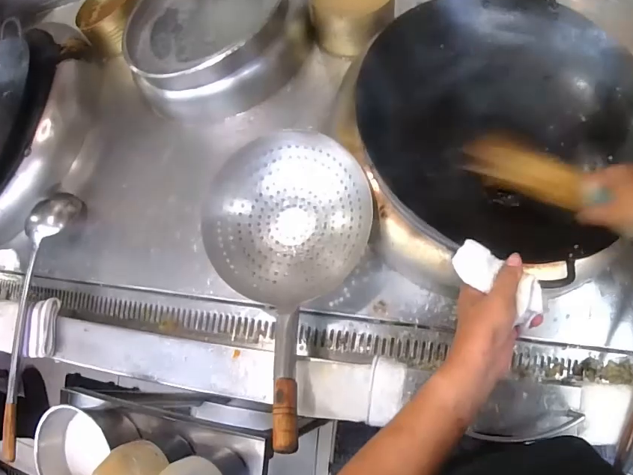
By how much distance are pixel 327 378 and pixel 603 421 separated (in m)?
0.409

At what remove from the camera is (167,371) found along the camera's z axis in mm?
691

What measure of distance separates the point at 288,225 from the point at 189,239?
20.3cm

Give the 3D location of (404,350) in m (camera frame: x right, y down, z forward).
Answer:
(0.137, 0.178, 0.700)

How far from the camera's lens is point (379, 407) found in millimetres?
604

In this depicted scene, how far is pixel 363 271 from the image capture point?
75.0cm

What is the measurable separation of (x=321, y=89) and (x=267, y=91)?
108 millimetres

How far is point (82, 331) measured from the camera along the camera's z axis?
73.4 centimetres

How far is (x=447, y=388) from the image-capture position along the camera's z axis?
0.395m

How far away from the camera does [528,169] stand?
542 mm

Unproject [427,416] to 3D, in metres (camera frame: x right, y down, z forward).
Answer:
(0.095, 0.159, 0.379)

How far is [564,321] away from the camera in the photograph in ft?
2.189

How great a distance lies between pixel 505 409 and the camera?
1.838 feet

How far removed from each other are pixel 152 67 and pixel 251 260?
16.49 inches

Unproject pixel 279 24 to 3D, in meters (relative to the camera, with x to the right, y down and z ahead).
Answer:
(-0.090, -0.392, 0.788)

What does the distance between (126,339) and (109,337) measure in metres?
0.041

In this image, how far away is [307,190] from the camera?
2.406ft

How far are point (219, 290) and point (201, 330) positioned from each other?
0.242 ft
